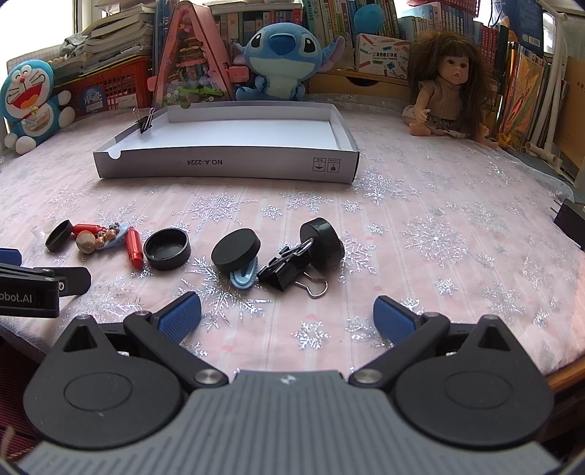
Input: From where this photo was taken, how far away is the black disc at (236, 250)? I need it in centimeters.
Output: 16.6 cm.
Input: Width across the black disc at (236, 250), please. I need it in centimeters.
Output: 3.2 cm.
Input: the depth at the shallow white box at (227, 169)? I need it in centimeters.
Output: 26.4 cm.
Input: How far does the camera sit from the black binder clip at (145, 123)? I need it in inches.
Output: 14.1 in.
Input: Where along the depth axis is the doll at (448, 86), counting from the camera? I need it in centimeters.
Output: 42.0 cm.
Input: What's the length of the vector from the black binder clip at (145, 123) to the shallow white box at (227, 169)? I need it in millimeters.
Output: 215 mm.
